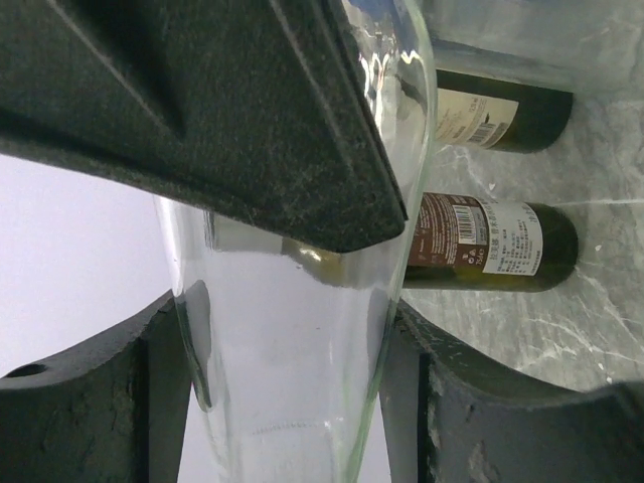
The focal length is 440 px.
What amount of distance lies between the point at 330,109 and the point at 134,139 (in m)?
0.03

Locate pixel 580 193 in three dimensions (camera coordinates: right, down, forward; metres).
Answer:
(0.200, -0.037, 0.340)

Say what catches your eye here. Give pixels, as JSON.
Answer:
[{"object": "glass", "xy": [286, 352]}]

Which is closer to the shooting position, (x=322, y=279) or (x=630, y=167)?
(x=322, y=279)

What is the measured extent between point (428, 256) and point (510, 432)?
251mm

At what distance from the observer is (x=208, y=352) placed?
0.10m

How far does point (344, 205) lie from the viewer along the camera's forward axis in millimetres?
68

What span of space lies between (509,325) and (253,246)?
380mm

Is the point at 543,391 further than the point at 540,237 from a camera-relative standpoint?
No

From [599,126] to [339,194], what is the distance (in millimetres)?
340

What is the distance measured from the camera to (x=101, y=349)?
3.42 inches

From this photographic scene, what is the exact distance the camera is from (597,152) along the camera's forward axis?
32.7 cm

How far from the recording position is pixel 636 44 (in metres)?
0.30

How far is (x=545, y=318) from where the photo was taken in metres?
0.37

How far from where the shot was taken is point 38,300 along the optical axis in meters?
0.54

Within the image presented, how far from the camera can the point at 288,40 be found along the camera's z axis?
54 mm

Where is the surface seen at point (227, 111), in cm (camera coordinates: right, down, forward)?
(-1.3, -1.8, 6.1)

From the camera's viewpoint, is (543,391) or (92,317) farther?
(92,317)
